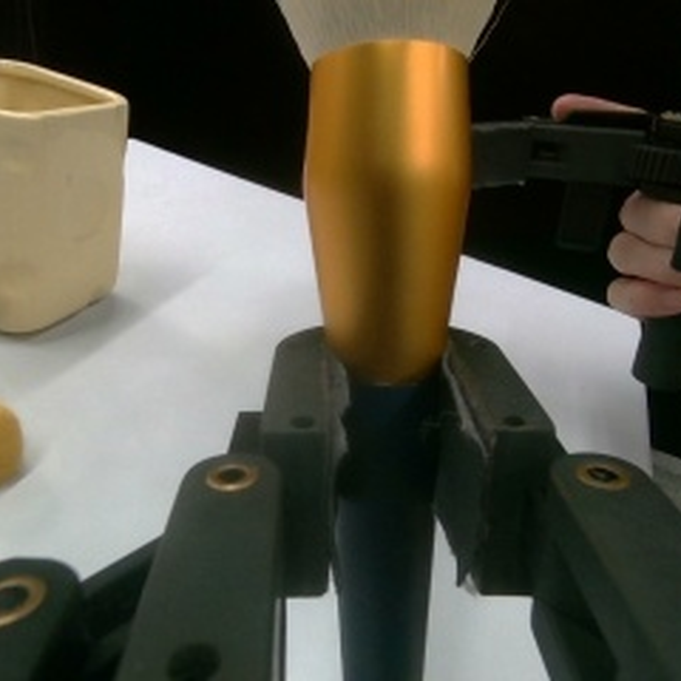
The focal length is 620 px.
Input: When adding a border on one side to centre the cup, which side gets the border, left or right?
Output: left
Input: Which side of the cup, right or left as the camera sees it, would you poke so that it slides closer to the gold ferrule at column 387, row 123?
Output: left
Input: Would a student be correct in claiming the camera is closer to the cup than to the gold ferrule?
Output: no
